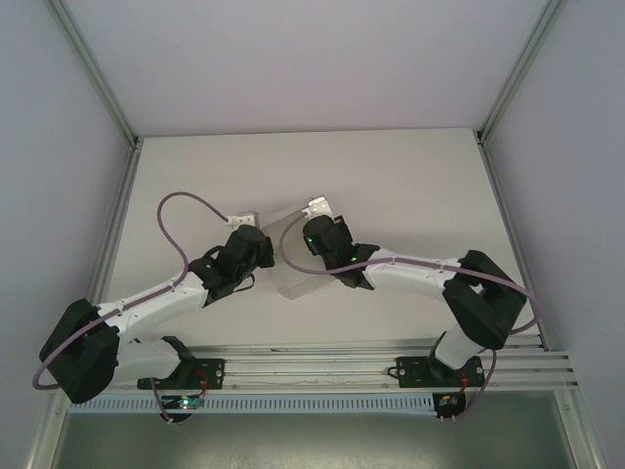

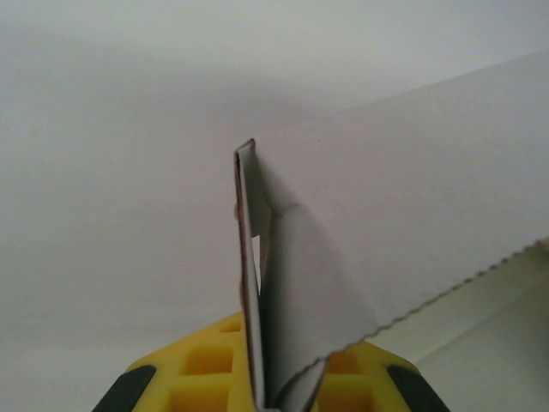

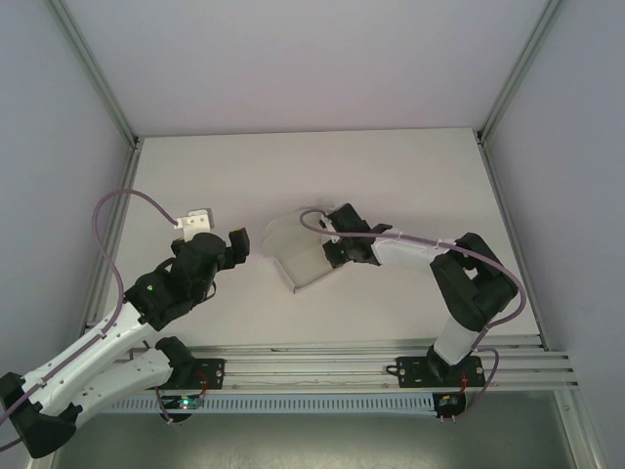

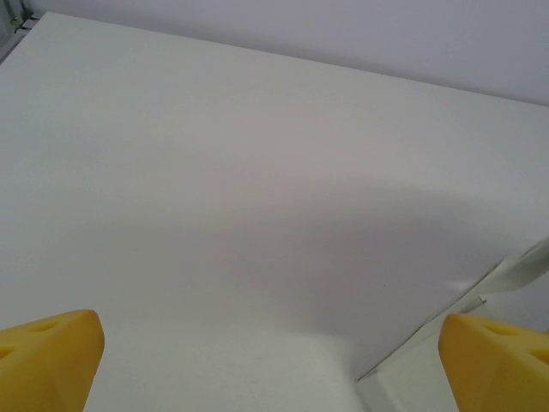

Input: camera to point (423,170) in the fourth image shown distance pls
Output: 463 millimetres
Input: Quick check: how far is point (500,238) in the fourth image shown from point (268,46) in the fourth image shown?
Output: 459 millimetres
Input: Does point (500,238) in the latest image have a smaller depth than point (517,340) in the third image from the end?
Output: no
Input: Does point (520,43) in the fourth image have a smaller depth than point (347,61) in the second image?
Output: no
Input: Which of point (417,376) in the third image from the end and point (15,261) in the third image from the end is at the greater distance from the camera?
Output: point (15,261) in the third image from the end
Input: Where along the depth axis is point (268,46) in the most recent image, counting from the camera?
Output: 576 millimetres
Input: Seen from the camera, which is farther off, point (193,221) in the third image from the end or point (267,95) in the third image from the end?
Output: point (267,95) in the third image from the end
